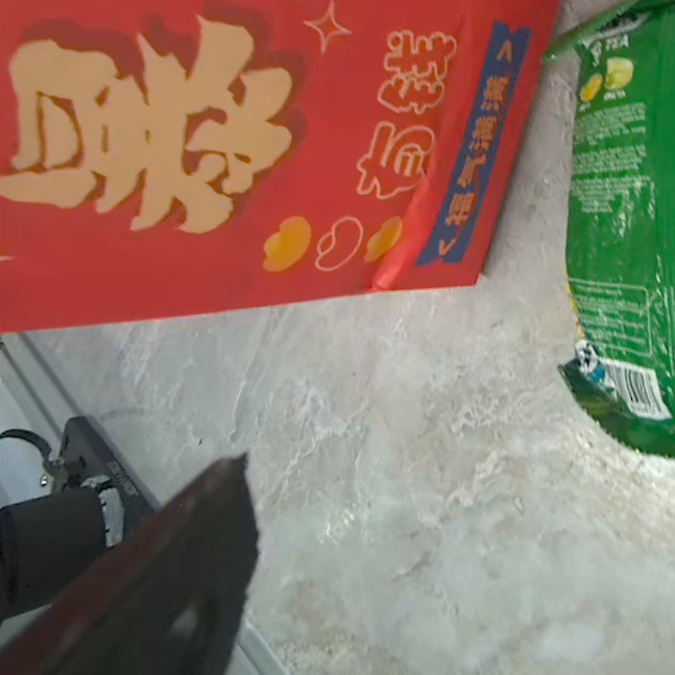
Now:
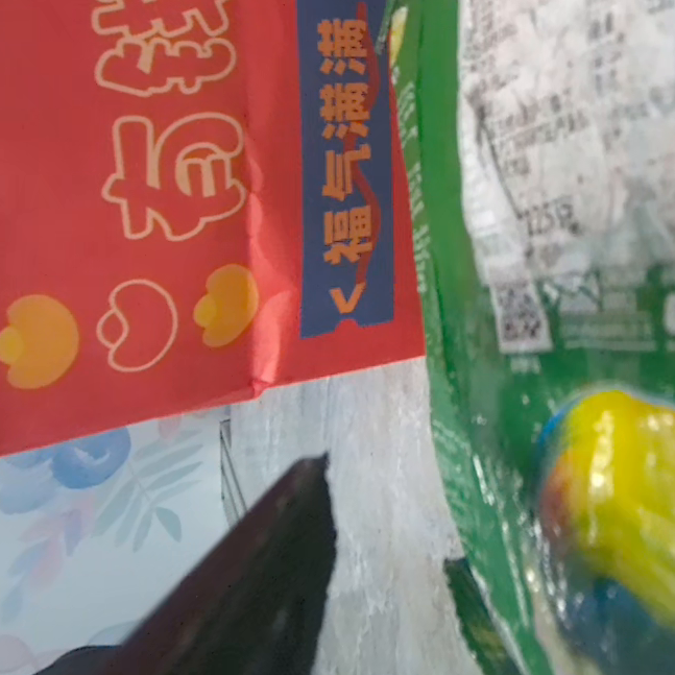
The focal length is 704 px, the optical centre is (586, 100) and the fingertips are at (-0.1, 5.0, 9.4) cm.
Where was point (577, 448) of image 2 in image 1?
out of view
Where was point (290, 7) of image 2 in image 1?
[478, 67]
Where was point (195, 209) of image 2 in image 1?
[396, 181]
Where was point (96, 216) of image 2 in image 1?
[348, 177]
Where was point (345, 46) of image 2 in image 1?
[494, 94]
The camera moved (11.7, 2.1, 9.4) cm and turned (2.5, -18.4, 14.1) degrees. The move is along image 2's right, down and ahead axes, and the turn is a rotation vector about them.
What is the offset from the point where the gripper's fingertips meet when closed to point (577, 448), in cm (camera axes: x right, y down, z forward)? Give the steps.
Same point in image 1: out of view, so can't triangulate
Depth ≈ 7.7 cm
Right of the camera ≈ -0.1 cm
Down from the camera ≈ 3.6 cm
Offset = (right, down, depth) − fingertips = (-0.1, 3.6, 7.7) − (-0.1, 5.0, 9.4) = (0.0, -1.4, -1.7) cm
Between the fingers? no
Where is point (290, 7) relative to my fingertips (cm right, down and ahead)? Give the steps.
Same point in image 1: (478, 67)
Lens distortion: small
Corrected for the turn = (478, 67) rotated by (-2.5, 18.4, -14.1) degrees = (703, 97)
Disparity in x = 703 − 290 = 413 px
Pixels from centre = 703 − 586 = 117 px
Depth = (focal length × move right − pixels from centre × move ahead) / disparity = (704 × 11.7 − 117 × 9.4) / 413 = (8236.8 − 1099.8) / 413 = 7137 / 413 = 17.3 cm
Right of the camera ≈ -7.3 cm
Down from the camera ≈ -2.1 cm
Offset = (right, down, depth) − fingertips = (-7.3, -2.1, 17.3) − (-0.1, 5.0, 9.4) = (-7.2, -7.1, 7.9) cm
Between the fingers? no
